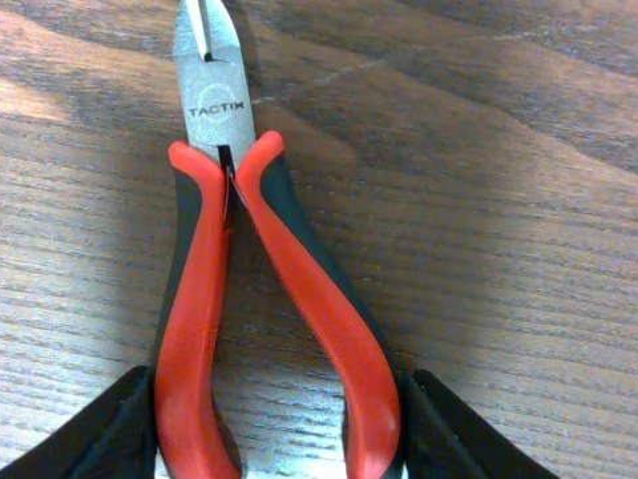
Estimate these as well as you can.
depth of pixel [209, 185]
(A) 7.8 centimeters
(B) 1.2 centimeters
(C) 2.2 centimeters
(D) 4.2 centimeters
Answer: A
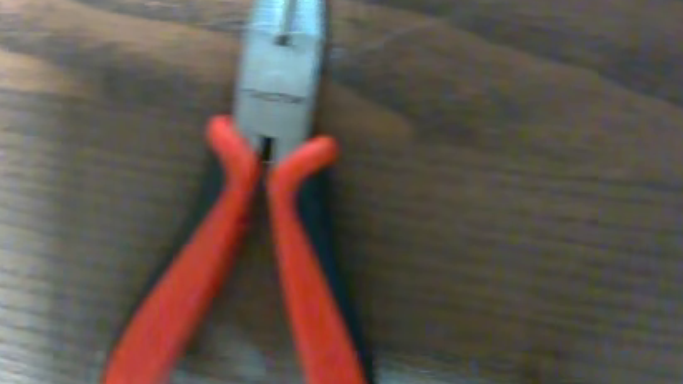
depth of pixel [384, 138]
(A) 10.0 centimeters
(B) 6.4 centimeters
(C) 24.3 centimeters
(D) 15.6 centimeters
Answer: A
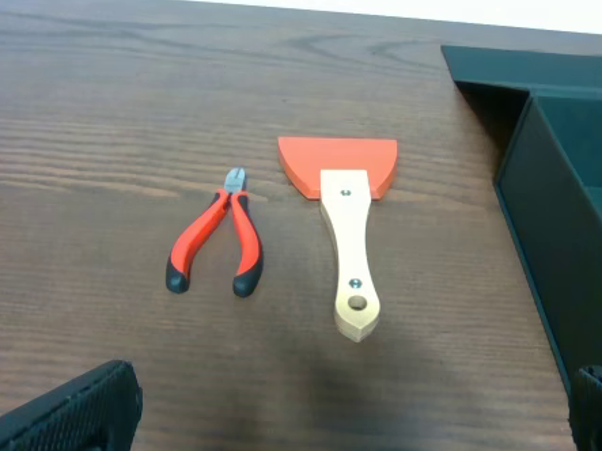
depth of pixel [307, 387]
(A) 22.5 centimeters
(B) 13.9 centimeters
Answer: A
